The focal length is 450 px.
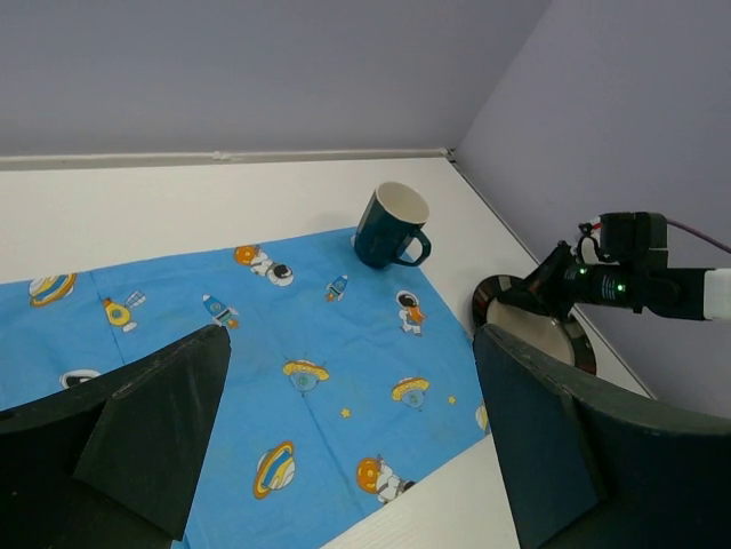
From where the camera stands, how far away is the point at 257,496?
0.41m

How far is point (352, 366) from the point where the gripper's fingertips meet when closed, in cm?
40.4

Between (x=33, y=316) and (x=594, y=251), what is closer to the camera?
(x=33, y=316)

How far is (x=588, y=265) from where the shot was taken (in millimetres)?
606

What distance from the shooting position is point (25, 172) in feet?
1.76

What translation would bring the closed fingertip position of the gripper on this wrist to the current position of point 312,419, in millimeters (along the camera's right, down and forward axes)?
(-55, 133, 332)

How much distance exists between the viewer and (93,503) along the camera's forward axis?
0.08 metres

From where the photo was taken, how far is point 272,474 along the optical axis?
430 mm

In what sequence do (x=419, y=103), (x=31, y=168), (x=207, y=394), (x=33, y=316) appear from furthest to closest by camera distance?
(x=419, y=103), (x=31, y=168), (x=33, y=316), (x=207, y=394)

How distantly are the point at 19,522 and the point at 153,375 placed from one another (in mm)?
37

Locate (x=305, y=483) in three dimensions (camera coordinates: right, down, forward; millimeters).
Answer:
(-62, 198, 437)

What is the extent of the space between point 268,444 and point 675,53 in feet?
2.62

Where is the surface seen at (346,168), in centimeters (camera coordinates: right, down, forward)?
(-4.0, -20.3, 80.8)

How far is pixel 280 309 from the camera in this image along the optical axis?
555 mm

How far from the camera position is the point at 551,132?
853 mm

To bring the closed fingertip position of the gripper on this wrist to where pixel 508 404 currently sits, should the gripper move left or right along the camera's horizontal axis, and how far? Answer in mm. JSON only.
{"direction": "right", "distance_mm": 43}

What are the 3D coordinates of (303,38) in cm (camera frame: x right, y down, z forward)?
(-9.3, -34.2, 62.7)

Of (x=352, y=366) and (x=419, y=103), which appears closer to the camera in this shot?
(x=352, y=366)

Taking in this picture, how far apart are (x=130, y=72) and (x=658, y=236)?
2.222ft

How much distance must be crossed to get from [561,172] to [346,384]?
0.61 m

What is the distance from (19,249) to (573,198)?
2.799 ft

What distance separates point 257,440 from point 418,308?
0.993 feet

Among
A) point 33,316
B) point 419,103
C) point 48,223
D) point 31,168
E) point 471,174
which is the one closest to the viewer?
point 33,316

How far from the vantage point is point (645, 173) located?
0.74m

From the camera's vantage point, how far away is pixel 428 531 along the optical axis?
1.493ft

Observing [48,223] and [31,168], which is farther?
[31,168]

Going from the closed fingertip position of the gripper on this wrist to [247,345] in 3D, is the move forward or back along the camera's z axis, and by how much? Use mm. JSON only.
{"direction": "forward", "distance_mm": 357}
